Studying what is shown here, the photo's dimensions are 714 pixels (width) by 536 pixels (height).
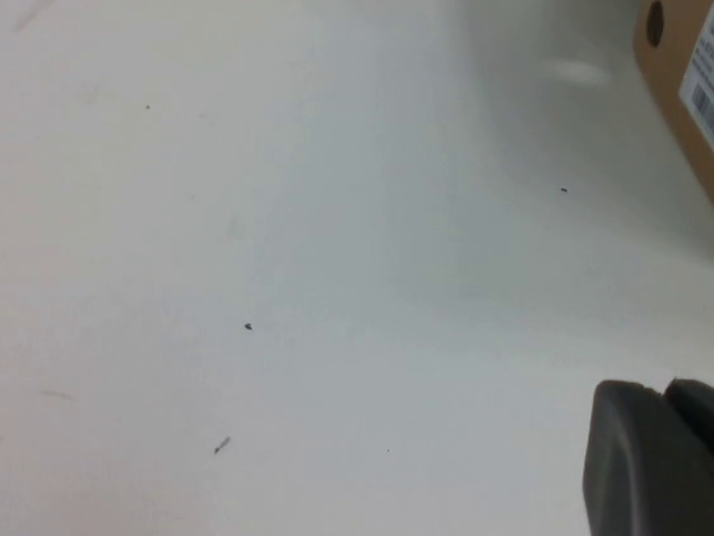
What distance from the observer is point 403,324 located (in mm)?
300

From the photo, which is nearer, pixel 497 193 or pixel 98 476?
pixel 98 476

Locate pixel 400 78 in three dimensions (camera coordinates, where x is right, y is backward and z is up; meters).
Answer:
(0.025, -0.445, 0.108)

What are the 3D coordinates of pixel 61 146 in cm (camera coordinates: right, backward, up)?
(-13.7, -36.4, 5.6)

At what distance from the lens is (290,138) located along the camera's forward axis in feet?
1.271

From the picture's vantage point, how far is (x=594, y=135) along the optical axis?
1.382 feet

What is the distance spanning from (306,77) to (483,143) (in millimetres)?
107

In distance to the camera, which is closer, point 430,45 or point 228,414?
point 228,414

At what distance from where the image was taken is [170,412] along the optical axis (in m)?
0.260

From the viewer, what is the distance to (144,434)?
25.3 centimetres

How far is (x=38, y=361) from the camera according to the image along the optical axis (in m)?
0.270

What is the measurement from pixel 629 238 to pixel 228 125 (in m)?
0.200

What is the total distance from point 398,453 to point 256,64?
10.34 inches

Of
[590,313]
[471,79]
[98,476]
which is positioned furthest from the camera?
[471,79]

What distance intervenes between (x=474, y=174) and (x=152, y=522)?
228mm

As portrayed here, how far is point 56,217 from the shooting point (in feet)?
1.071

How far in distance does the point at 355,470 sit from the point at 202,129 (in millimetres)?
205

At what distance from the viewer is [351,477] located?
9.77 inches

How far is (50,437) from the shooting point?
0.249 metres

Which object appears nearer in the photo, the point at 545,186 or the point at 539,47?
the point at 545,186

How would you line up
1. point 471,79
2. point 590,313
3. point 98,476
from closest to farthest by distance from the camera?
point 98,476, point 590,313, point 471,79

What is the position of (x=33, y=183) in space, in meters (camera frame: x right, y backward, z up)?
(-0.141, -0.341, 0.037)

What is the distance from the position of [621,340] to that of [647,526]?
0.245 meters
